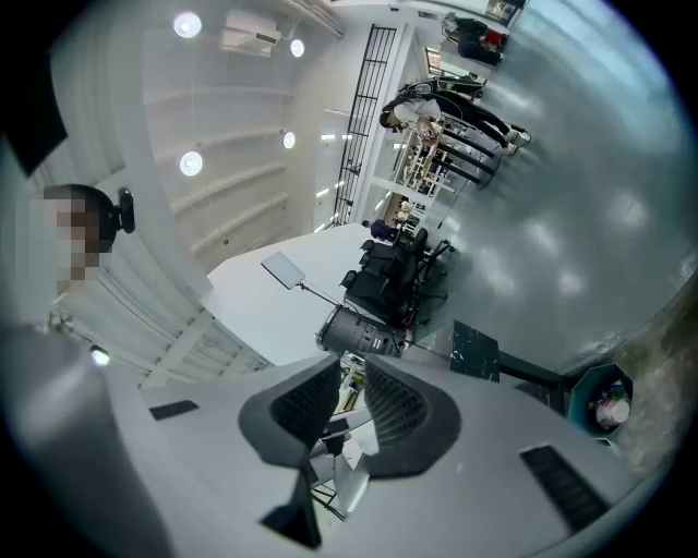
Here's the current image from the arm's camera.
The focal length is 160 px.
Q: Report the depth value at point (483, 301). Report lengths in cm.
A: 101
Q: Report the depth value at point (371, 149). Report lengths in cm.
A: 500
Q: Report the depth value at point (327, 339). Report lengths in cm.
A: 184
Q: Report the depth value at point (308, 173). Report lengths in cm.
A: 666
